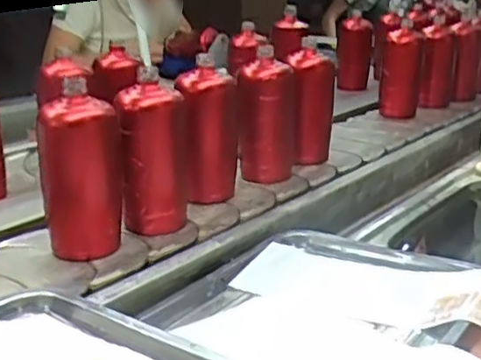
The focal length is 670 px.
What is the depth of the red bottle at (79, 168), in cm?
73.6
